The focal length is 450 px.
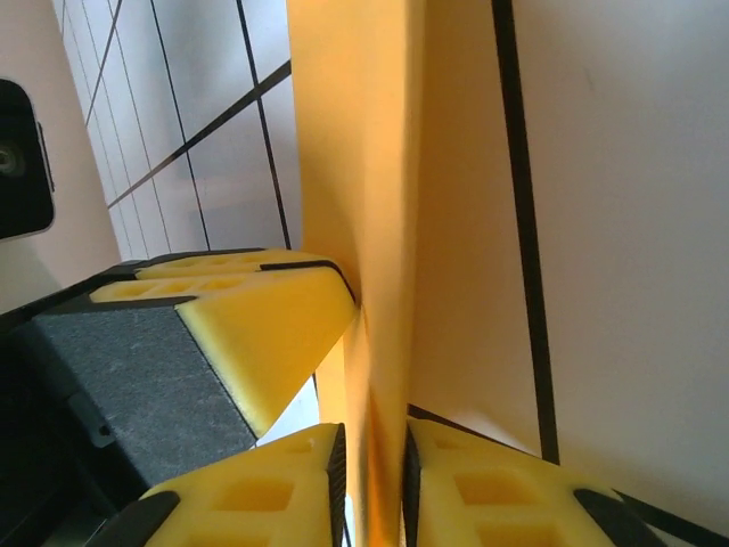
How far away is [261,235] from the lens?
0.593 ft

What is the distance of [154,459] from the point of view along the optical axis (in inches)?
4.15

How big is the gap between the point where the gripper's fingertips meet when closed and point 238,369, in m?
0.033

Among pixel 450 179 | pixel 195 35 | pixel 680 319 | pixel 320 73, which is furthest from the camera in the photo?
pixel 195 35

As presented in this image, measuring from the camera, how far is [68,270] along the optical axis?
579 mm

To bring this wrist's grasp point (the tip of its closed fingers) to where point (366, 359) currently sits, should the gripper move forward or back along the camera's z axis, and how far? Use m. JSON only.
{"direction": "forward", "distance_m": 0.018}

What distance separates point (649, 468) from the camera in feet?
0.238

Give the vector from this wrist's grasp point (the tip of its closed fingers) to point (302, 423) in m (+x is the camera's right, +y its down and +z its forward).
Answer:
(-0.029, 0.028, 0.101)

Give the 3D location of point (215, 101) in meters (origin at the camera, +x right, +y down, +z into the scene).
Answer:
(-0.062, -0.073, 0.186)

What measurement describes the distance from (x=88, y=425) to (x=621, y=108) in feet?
0.413

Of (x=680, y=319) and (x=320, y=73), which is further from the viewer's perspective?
(x=320, y=73)

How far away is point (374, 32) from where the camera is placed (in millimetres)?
89

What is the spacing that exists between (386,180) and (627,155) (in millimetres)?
44

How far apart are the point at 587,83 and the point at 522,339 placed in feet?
0.150

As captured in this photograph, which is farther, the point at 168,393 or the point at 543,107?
the point at 168,393

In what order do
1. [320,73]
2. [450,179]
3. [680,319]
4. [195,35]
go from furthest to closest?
1. [195,35]
2. [320,73]
3. [450,179]
4. [680,319]

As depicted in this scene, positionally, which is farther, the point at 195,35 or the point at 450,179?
the point at 195,35

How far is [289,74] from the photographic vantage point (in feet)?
0.436

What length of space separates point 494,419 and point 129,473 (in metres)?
0.093

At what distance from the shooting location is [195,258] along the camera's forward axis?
14.3cm

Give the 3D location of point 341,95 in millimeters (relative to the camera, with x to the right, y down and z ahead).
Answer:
(-6, -44, 108)

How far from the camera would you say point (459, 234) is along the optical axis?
93 mm

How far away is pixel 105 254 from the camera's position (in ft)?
1.954

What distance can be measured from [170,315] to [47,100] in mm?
630

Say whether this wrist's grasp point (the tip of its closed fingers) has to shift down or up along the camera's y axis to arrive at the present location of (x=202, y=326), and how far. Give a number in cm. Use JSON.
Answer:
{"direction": "up", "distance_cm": 2.4}

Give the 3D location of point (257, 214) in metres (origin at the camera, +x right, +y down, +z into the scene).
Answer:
(-0.042, -0.025, 0.178)

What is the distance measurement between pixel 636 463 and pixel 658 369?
18mm
